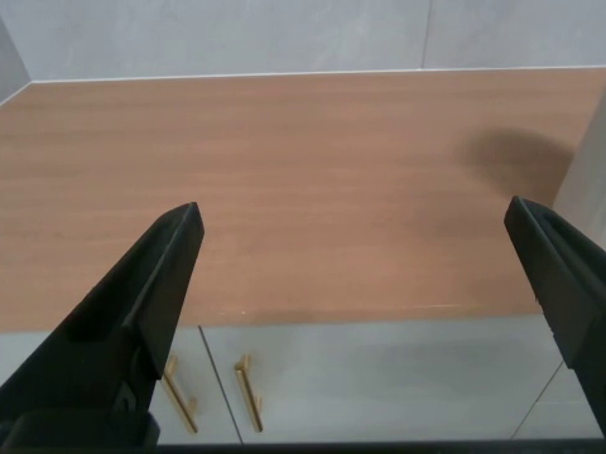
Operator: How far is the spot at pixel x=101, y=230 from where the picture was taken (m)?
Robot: It's about 0.47 m away.
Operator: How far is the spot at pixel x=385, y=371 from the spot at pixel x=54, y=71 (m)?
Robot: Roughly 0.84 m in a straight line.
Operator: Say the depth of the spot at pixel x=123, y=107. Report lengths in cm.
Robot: About 72 cm.
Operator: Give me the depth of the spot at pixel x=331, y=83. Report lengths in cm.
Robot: Around 78 cm.
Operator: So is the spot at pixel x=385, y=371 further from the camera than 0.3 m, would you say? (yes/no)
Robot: yes
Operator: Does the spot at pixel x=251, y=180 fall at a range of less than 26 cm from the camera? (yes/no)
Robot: no
